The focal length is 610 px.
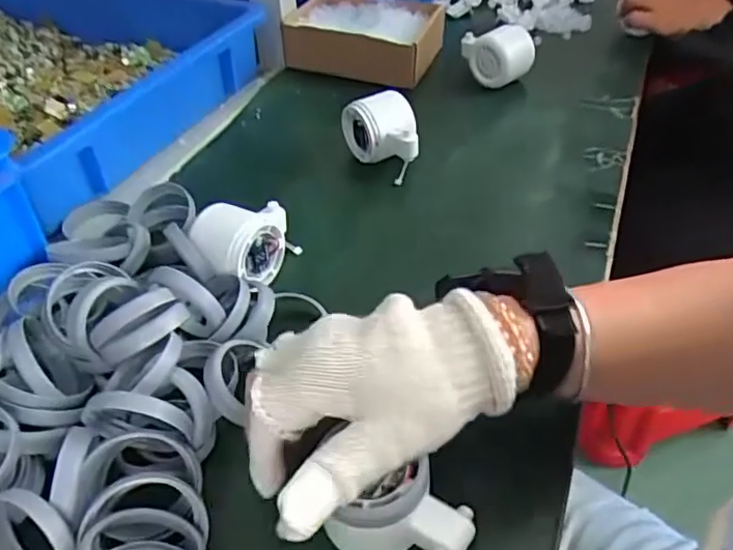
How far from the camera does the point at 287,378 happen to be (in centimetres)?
29.8

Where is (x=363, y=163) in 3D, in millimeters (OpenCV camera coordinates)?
(-3, -109, 596)

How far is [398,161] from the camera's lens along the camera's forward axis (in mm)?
570

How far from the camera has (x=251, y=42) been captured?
0.727 meters

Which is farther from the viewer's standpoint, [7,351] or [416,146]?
[416,146]

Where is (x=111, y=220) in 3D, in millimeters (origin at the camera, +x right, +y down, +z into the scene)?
(-230, -50, 561)

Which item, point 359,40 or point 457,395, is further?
point 359,40

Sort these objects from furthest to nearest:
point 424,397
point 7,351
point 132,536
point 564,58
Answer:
point 564,58 > point 7,351 > point 132,536 > point 424,397

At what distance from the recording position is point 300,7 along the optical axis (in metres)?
0.765

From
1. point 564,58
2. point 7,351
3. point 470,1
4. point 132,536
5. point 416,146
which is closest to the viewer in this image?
point 132,536

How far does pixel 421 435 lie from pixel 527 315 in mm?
78

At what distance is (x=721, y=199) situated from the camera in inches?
31.33

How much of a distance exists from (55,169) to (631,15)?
69.0 cm

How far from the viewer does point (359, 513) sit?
283 mm

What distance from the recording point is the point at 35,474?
35.1 cm

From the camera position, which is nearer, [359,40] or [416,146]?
[416,146]

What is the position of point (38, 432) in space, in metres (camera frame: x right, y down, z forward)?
(-0.187, 0.090, 0.355)

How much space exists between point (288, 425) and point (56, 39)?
0.768m

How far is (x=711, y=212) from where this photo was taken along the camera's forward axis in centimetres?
80.5

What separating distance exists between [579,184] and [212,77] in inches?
15.66

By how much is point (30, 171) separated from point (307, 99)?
0.346 meters

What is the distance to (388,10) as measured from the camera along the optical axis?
0.800 meters

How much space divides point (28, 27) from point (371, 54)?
1.618ft
